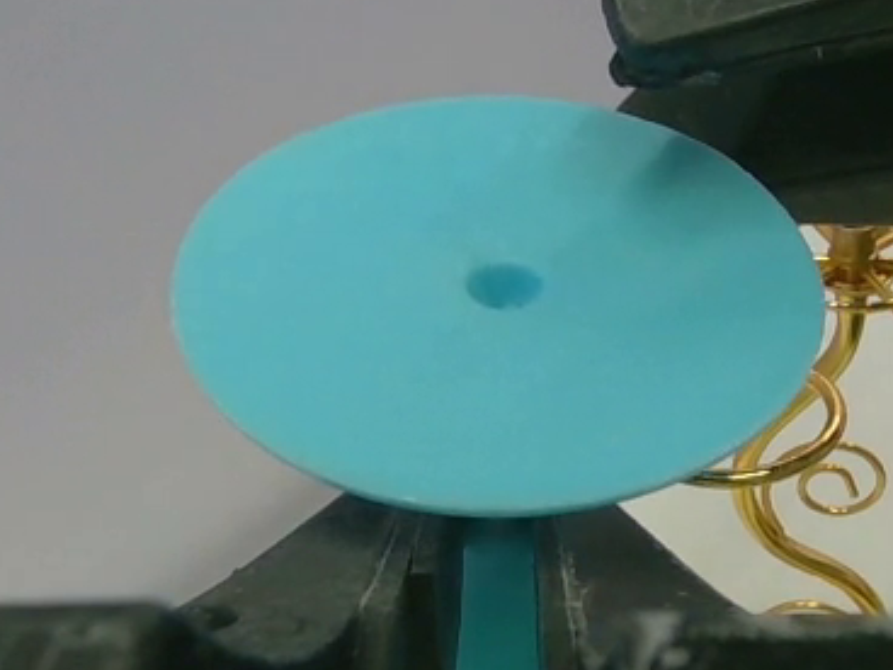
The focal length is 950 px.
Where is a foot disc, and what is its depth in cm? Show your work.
Position in the image: (493, 292)
Endpoints: (173, 307), (823, 307)
Size in pixels = 823 - 173 = 650 px
Actual size ≈ 7.2 cm
Distance from the camera = focal length × actual size / size in pixels = 950 × 7.2 / 650 = 10.5 cm
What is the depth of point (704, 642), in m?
0.03
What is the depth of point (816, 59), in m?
0.12
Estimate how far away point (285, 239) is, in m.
0.11
